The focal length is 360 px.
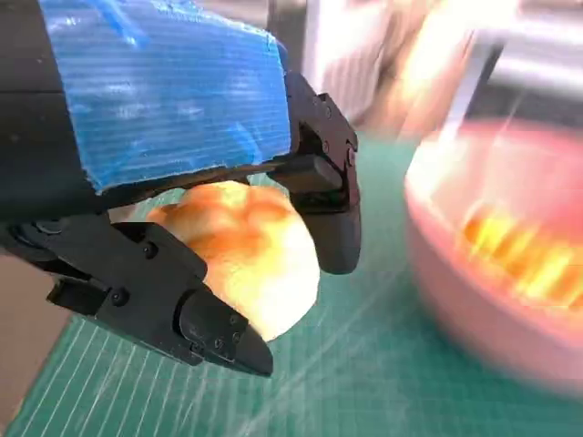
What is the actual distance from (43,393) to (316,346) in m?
0.160

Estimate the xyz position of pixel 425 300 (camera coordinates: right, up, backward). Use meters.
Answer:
(0.100, -0.059, -0.262)

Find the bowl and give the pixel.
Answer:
(496, 264)

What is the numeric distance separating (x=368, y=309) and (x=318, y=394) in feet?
0.236

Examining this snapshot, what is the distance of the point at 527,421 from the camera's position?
0.663 feet

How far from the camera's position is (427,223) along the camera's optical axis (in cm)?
20.1

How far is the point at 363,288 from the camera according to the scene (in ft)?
0.881

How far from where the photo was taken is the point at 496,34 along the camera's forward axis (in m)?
0.756

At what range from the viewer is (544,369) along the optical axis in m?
0.182

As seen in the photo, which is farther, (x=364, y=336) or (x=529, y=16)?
(x=529, y=16)

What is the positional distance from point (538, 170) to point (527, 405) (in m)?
0.177

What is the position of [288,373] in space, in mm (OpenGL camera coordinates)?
(-1, -93, -216)

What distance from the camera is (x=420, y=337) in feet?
0.785

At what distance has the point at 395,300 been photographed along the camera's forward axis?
26.1cm

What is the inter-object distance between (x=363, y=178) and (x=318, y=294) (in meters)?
0.159

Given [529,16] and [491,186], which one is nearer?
[491,186]

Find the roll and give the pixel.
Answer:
[245, 254]

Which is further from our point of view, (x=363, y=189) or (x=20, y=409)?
(x=363, y=189)

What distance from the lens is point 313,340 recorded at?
9.17 inches
